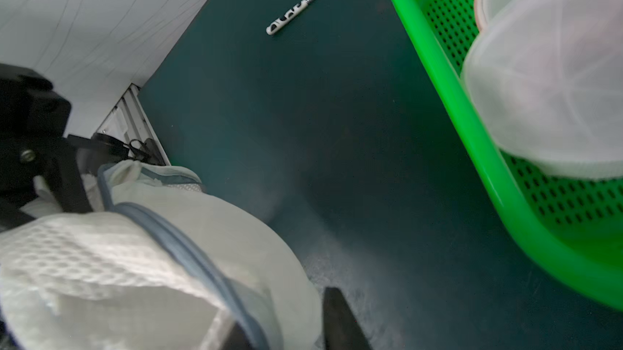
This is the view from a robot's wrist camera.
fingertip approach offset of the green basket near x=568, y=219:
12 cm
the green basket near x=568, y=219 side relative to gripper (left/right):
right
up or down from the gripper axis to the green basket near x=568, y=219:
down
